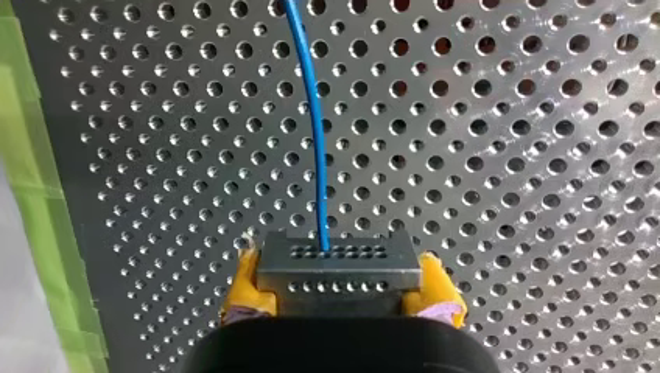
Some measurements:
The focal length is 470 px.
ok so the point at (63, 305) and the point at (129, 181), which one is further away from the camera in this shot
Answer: the point at (63, 305)
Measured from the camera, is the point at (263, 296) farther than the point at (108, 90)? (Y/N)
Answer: N
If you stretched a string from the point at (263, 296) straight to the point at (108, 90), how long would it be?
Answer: approx. 202 millimeters
